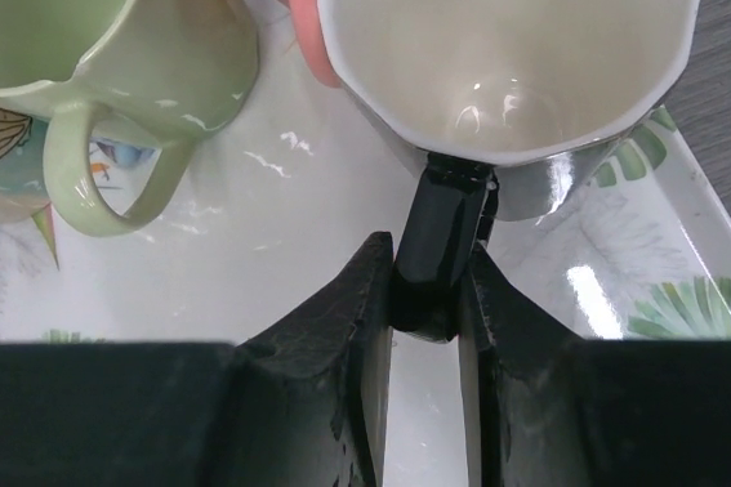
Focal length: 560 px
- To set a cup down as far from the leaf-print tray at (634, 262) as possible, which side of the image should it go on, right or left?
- Left.
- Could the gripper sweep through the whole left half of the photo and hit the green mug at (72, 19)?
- Yes.
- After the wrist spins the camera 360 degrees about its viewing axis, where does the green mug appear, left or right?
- Left.
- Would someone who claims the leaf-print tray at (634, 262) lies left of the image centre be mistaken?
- Yes.
